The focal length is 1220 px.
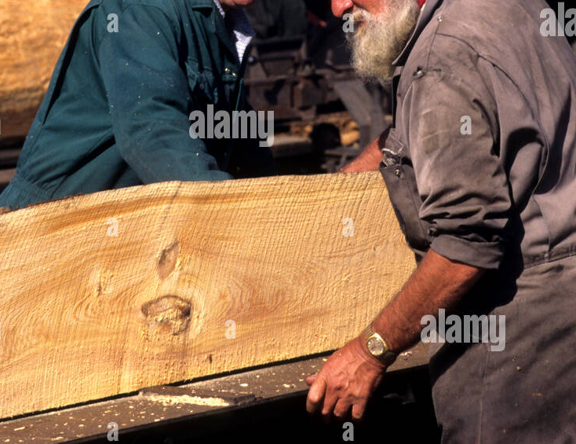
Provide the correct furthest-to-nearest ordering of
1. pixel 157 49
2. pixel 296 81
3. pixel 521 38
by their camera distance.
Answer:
1. pixel 296 81
2. pixel 157 49
3. pixel 521 38

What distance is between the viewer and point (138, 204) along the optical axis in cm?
240

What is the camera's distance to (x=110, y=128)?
9.60 feet

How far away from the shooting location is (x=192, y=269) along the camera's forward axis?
251cm

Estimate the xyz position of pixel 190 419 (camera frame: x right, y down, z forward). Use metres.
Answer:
(-0.18, 0.37, 2.29)

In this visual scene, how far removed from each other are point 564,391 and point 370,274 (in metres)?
0.61

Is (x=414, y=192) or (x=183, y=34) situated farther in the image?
(x=183, y=34)

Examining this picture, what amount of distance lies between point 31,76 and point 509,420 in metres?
3.74

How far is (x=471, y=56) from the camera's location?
88.3 inches

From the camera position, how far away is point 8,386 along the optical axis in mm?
2308

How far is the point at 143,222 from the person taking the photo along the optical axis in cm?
242

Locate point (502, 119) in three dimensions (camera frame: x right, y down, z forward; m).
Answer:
(0.39, -0.18, 2.22)

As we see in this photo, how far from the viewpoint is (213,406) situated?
2.35 metres

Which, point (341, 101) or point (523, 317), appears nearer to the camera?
point (523, 317)

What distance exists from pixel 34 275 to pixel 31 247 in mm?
57

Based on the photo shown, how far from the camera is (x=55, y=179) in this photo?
2.99 m

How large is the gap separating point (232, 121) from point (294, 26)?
12.9ft

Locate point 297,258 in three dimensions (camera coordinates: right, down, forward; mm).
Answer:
(19, 80, 2691)

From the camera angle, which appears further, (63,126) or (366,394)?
(63,126)

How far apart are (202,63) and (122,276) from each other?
2.51 ft

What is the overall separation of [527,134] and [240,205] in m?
0.62

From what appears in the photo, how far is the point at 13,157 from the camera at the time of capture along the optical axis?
585 centimetres

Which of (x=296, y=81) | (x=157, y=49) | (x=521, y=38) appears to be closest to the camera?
(x=521, y=38)
